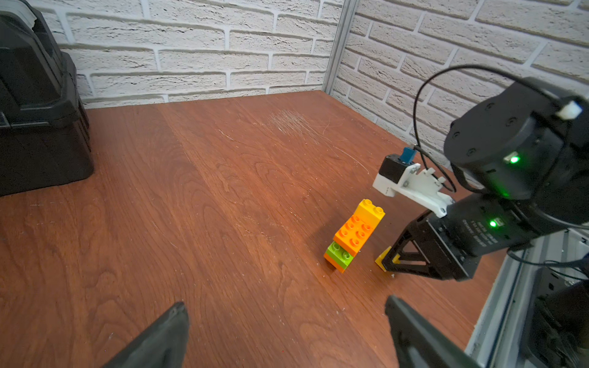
<question>Tell me whether the carrot at (353, 234) is left or right of the end effector.</question>
<answer>right</answer>
<question>From the fingertips, how far forward (along the gripper axis) is the carrot at (353, 234)? [cm]</question>
<answer>14.1</answer>
